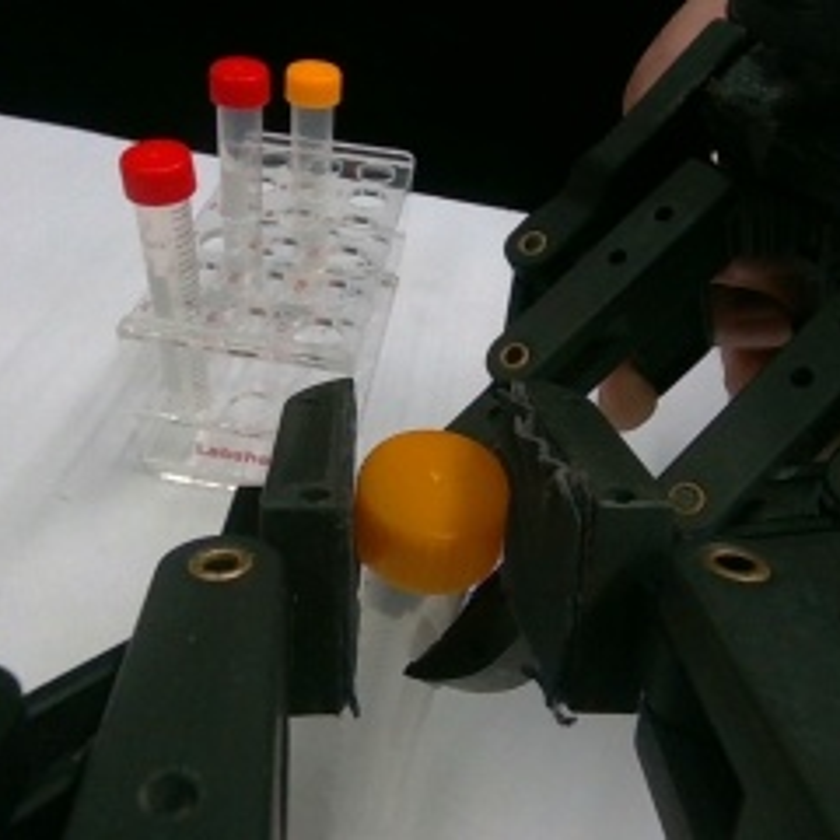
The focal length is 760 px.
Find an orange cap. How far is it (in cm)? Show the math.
Location: (428, 512)
Edges: (434, 432), (434, 593)
Size in pixels = 593 - 432 = 161 px
True size: about 2.0 cm
Distance = focal length * true size / size in pixels = 760 * 2.0 / 161 = 9.4 cm
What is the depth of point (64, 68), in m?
1.099
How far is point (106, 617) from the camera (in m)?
0.252
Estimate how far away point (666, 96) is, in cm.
13.2
